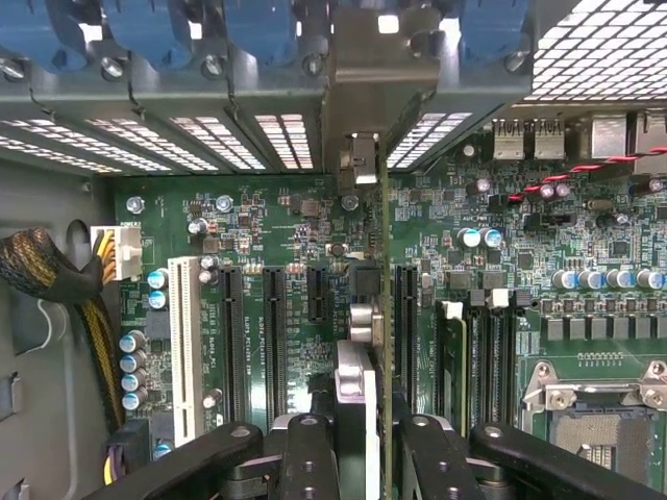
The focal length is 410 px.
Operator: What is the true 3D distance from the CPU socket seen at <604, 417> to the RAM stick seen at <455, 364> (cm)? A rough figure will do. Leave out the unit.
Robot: 9
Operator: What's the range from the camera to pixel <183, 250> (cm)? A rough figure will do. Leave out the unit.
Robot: 19
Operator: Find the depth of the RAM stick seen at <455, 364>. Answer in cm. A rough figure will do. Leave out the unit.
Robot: 17
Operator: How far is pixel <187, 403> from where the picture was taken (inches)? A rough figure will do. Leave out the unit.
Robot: 7
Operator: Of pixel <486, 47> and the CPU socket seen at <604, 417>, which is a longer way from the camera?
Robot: CPU socket seen at <604, 417>
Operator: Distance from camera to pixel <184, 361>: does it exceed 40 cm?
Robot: No
